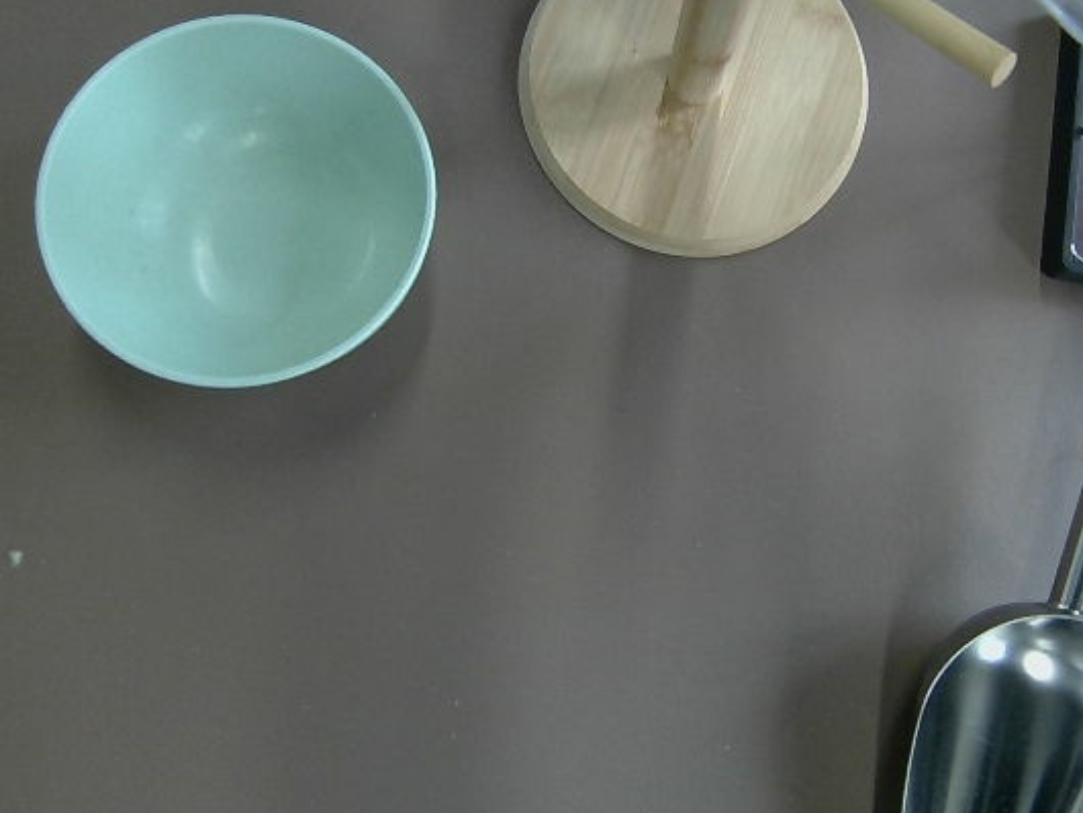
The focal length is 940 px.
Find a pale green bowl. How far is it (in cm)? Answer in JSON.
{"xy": [238, 182], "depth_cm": 37.1}
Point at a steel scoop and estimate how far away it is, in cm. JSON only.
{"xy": [1047, 722], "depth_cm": 35.4}
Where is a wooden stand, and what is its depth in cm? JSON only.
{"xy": [691, 78], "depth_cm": 37.4}
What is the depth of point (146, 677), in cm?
35.2
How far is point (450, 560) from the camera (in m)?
0.369
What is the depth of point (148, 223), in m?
0.357
